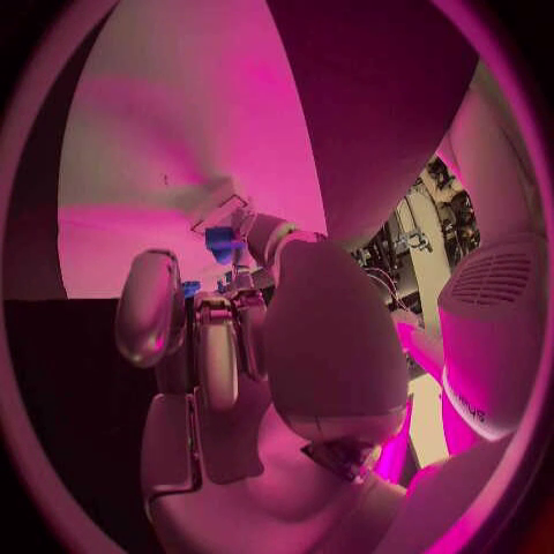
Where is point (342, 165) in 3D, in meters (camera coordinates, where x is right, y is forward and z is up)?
(0.072, 0.136, 0.092)

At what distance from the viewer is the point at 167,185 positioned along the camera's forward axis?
0.093 m

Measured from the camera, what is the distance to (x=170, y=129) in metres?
0.061

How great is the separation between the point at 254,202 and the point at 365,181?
0.490 ft

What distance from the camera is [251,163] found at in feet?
0.351

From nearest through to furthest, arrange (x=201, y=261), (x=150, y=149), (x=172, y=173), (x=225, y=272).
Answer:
(x=150, y=149) < (x=172, y=173) < (x=201, y=261) < (x=225, y=272)

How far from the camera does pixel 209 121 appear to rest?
2.66 inches

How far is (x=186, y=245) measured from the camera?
0.581 feet

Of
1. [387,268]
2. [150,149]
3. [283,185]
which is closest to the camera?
[150,149]

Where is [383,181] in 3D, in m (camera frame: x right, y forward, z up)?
(0.165, 0.180, 0.113)

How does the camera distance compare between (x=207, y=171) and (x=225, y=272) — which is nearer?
(x=207, y=171)

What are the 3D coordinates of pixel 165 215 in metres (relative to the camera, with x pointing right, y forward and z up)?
(-0.098, 0.118, 0.045)

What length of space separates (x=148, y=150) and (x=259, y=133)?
0.071 m

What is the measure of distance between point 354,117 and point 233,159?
9.7 centimetres

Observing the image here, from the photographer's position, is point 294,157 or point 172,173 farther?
point 294,157

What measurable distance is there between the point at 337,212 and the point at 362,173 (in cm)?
8.5

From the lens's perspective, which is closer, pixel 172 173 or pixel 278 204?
pixel 172 173

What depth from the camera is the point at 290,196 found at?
0.536ft

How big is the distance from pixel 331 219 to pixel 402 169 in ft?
0.447

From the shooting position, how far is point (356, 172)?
0.493ft

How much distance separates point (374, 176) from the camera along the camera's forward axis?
0.164 m

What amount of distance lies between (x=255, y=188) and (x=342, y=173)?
3.83 inches

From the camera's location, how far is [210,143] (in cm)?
8.1
